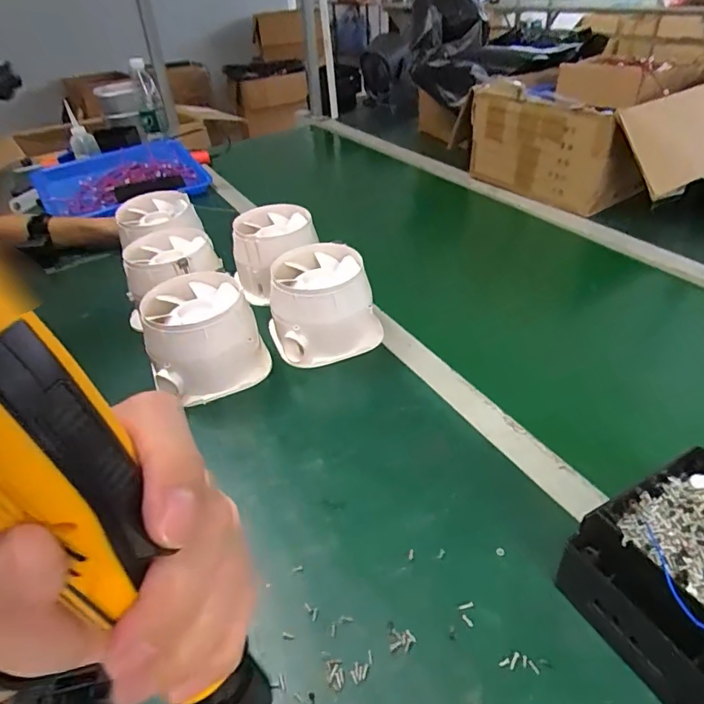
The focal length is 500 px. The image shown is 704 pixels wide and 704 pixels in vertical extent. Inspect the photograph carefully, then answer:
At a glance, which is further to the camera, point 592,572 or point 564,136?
point 564,136

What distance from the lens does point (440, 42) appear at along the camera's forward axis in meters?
1.121

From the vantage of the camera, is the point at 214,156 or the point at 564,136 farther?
the point at 214,156

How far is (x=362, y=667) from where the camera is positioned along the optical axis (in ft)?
1.123

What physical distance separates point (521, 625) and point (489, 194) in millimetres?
858

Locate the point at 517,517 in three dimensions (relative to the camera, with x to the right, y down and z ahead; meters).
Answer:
(0.142, 0.142, 0.424)

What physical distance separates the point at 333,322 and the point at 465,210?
0.598 meters

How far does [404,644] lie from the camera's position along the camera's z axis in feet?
1.158

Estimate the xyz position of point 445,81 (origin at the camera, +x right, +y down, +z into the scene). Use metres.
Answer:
(0.222, -0.644, 1.182)

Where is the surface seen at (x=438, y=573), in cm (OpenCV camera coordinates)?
(6.8, 17.5, 39.3)

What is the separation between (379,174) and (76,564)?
1.356 m

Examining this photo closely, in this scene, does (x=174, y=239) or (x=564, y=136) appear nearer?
(x=174, y=239)

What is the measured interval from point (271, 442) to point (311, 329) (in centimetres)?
14.4

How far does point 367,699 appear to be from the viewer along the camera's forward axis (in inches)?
12.95

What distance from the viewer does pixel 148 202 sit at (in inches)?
33.93

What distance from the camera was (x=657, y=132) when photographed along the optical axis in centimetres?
76.7

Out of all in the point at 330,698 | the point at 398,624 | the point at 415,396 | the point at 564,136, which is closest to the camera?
the point at 330,698

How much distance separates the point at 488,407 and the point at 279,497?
0.235 m

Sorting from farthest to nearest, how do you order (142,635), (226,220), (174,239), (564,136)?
(226,220), (564,136), (174,239), (142,635)

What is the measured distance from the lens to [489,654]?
34.4 centimetres

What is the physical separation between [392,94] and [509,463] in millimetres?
1524

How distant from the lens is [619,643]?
1.089 ft

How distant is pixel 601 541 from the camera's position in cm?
34.1
